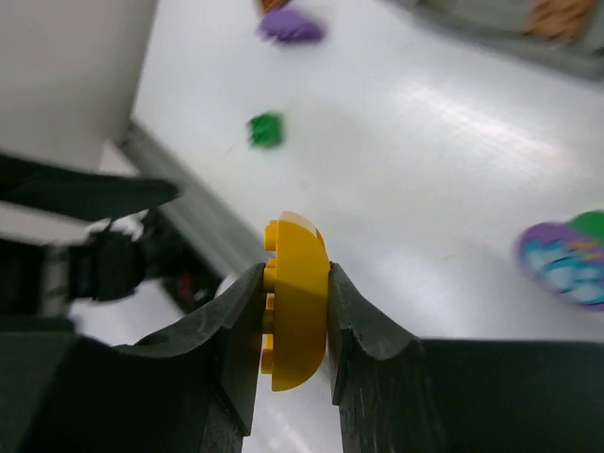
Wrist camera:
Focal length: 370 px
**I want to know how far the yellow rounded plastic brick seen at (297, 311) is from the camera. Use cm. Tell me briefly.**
Around 12.3 cm.

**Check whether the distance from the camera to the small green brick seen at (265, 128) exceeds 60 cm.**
No

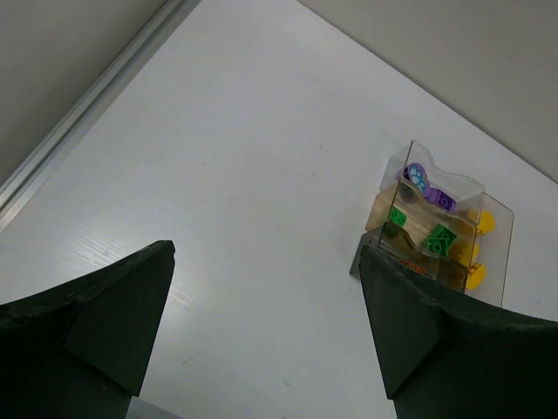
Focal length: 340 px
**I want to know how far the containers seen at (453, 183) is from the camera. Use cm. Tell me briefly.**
Around 61.4 cm.

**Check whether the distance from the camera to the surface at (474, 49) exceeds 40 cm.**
Yes

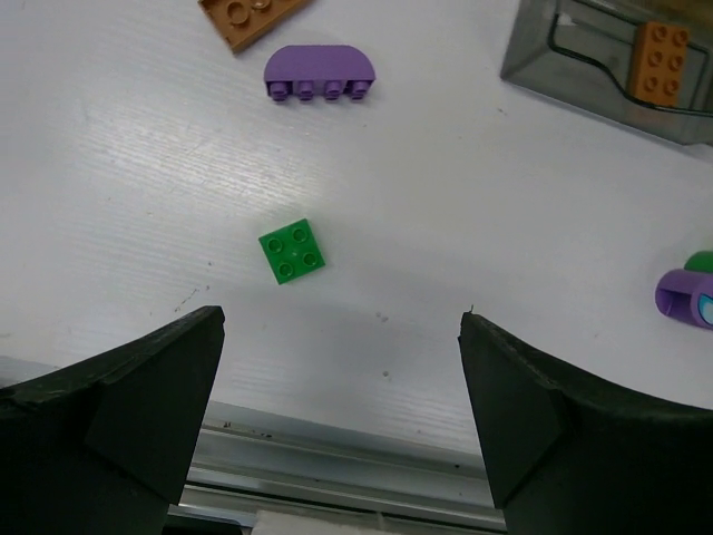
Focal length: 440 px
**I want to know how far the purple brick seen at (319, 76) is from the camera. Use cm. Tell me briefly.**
Around 24.4 cm.

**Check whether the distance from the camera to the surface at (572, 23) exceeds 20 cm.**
Yes

